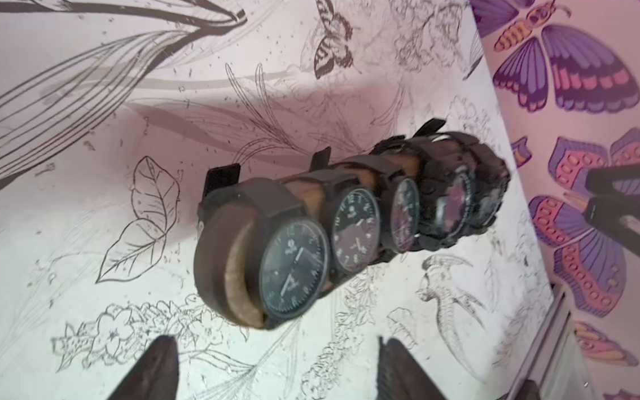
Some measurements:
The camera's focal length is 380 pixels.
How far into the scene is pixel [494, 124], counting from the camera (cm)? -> 58.4 centimetres.
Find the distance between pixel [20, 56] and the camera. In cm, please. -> 16.5 centimetres.
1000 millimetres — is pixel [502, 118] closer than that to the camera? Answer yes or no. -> Yes.
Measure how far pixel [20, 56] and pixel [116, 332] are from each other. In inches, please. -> 5.4 inches.
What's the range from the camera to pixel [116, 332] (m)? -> 0.193 metres.
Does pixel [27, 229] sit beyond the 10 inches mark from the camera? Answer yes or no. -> No.
